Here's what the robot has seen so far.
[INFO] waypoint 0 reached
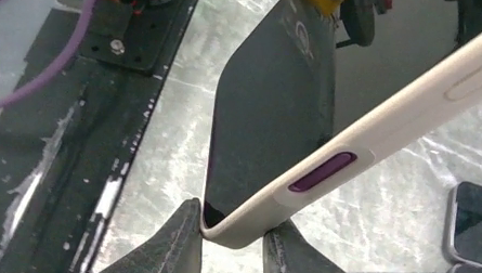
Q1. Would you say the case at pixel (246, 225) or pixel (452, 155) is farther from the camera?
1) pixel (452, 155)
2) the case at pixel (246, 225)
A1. 1) pixel (452, 155)

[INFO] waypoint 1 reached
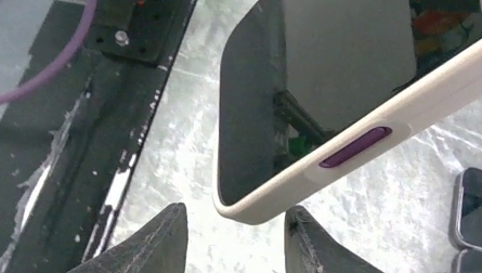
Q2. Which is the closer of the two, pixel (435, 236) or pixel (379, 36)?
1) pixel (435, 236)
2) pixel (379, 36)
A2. 2) pixel (379, 36)

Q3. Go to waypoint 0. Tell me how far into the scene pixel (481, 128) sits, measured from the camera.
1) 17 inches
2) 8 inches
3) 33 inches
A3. 1) 17 inches

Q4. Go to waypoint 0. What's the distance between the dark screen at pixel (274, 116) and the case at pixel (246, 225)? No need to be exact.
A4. 1 inch.

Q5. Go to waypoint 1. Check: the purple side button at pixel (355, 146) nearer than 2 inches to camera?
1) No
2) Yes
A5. 1) No

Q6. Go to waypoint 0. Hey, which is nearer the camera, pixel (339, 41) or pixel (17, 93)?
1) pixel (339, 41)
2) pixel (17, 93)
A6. 1) pixel (339, 41)

